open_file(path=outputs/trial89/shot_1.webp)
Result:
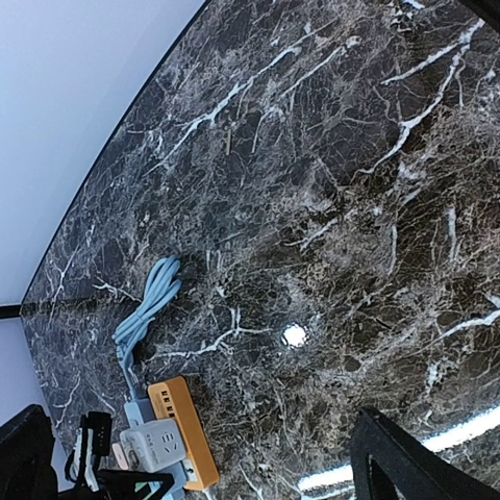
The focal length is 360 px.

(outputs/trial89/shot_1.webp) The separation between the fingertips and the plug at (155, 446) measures 34 centimeters.
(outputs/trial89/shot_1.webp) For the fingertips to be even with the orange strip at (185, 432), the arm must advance 21 centimeters.
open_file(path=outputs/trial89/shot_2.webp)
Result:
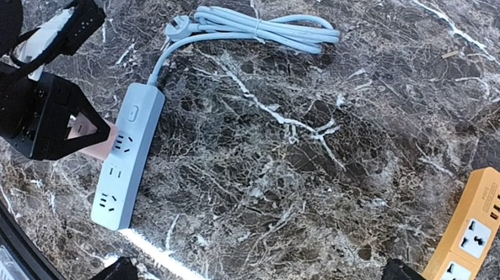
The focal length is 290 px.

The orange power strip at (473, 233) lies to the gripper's right.
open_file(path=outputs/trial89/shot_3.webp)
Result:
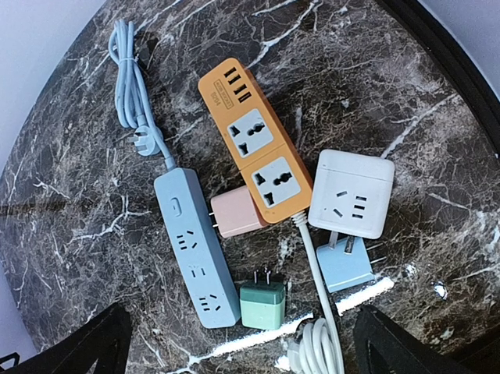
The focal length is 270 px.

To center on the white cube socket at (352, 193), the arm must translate right.
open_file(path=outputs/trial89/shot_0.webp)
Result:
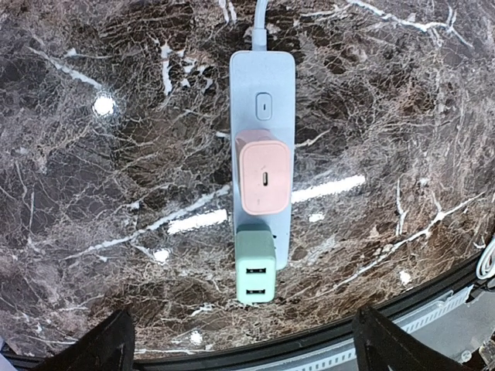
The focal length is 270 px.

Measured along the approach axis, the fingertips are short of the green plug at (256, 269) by 6 centimeters.
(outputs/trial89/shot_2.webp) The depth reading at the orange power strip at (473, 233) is 23 centimeters.
